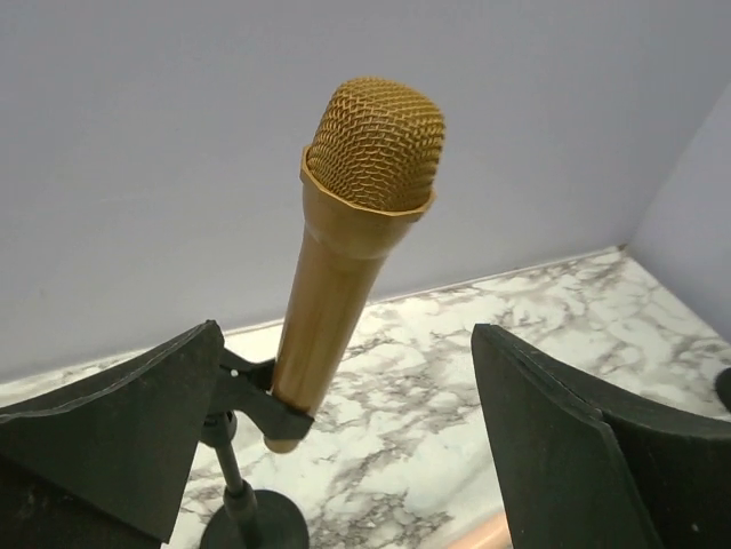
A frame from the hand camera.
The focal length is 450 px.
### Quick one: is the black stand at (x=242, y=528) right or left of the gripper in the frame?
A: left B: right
A

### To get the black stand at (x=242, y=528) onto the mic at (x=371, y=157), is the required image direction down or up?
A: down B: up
B

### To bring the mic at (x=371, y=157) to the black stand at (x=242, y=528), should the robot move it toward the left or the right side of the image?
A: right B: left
B

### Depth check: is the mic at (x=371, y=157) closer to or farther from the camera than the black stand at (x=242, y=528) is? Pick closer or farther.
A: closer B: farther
A

